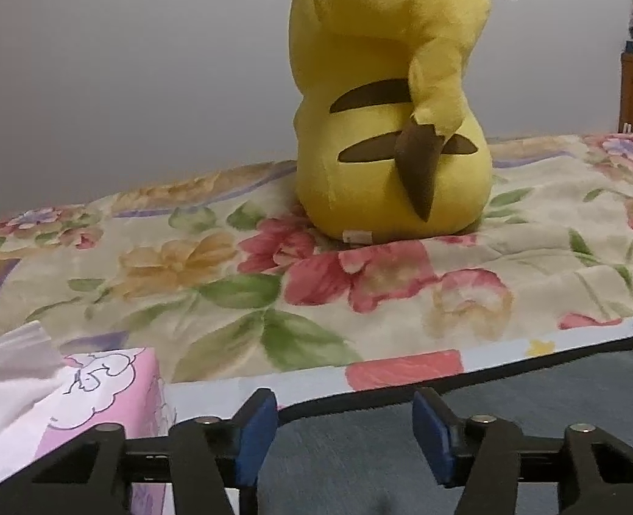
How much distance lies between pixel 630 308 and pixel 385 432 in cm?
27.6

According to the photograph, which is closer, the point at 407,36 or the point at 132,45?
the point at 407,36

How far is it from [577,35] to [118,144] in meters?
1.665

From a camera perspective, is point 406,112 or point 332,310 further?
point 406,112

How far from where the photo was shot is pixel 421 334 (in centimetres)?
34.2

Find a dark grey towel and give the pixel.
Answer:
(557,420)

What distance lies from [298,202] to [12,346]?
44.2 centimetres

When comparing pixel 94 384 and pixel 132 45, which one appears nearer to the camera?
pixel 94 384

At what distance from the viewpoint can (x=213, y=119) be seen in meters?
1.374

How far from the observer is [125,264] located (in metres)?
0.507

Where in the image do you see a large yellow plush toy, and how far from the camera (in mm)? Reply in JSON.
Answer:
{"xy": [387, 84], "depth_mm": 439}

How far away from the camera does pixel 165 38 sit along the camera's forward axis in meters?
1.242

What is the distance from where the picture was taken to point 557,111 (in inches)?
58.20

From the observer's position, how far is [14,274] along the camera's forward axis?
0.470 metres

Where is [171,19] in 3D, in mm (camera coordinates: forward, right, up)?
(1219, -457, 741)

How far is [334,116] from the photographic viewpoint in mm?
466

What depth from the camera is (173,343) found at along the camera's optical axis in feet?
1.192

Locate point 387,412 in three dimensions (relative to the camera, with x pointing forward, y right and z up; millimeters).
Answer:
(235, 38, -84)

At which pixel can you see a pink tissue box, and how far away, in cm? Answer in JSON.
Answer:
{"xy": [88, 409], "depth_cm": 18.0}

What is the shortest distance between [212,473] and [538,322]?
0.327 meters
